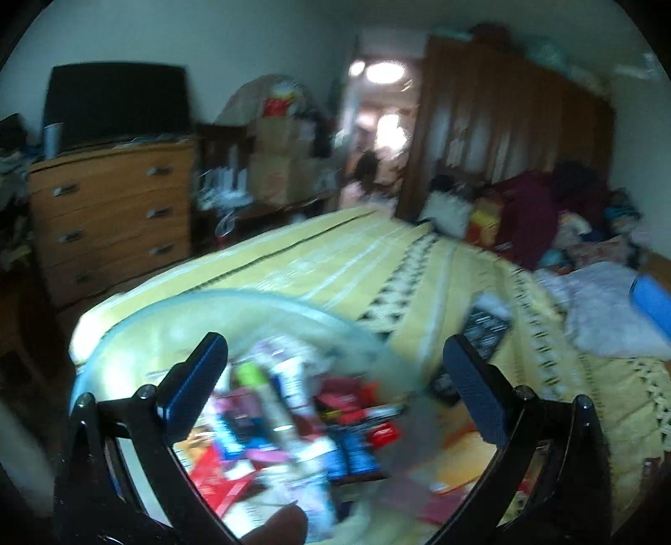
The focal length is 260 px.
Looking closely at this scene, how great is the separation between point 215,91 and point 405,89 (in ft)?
7.117

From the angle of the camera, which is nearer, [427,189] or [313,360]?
[313,360]

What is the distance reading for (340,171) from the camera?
7.749 feet

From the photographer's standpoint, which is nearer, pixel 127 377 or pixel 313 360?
pixel 127 377

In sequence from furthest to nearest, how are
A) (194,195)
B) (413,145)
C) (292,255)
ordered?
(413,145) > (194,195) > (292,255)

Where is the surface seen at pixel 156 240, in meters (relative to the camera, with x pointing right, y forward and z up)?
(-0.786, 0.958, 0.117)

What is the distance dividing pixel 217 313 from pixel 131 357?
0.136 meters

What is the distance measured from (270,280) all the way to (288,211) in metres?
1.199

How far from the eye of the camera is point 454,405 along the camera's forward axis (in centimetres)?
36.6

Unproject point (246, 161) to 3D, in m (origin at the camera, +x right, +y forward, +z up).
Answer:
(-0.589, 1.612, 0.724)

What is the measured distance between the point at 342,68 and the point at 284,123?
1635 mm

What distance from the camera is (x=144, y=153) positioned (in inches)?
29.61

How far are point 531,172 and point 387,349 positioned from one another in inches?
79.45

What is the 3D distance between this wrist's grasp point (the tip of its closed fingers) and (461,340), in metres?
0.065

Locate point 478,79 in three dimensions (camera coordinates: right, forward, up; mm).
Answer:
(1238, 1471, 1579)

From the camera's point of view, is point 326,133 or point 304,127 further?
point 326,133

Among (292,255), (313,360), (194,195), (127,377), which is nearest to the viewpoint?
(127,377)

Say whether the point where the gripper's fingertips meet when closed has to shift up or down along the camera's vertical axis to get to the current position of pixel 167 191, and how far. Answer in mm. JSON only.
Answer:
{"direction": "up", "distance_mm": 361}

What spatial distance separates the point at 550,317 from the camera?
2.407ft

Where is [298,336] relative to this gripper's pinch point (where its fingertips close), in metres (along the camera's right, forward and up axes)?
(-0.046, 0.210, -0.061)

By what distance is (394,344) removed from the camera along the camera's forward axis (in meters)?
0.499

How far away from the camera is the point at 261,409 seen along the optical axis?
7.77 inches

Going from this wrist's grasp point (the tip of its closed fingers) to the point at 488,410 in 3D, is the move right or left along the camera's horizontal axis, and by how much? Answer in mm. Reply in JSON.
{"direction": "right", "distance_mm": 56}

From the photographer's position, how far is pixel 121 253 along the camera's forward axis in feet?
2.636

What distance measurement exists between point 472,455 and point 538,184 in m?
1.848

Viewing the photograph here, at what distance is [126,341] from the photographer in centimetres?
20.9

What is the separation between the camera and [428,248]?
1.072 m
